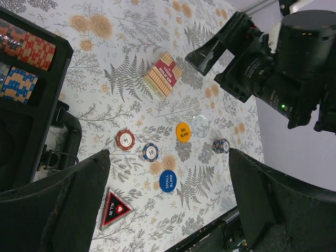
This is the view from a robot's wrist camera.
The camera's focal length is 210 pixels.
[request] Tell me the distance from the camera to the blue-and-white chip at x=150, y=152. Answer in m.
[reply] The z-distance from the camera to the blue-and-white chip at x=150, y=152 is 0.435 m.
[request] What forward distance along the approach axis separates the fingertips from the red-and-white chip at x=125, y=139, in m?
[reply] The approach depth from the fingertips to the red-and-white chip at x=125, y=139 is about 0.156 m.
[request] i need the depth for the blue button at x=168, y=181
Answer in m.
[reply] Seen from the camera, the blue button at x=168, y=181 lies at a depth of 0.456 m.
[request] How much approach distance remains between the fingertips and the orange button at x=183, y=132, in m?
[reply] The remaining forward travel before the fingers are even with the orange button at x=183, y=132 is 0.237 m.
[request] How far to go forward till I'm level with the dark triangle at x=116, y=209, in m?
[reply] Along where the gripper points, the separation between its tips and the dark triangle at x=116, y=209 is 0.043 m.
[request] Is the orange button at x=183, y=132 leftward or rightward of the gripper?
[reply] Relative to the end effector, the orange button at x=183, y=132 falls on the right.
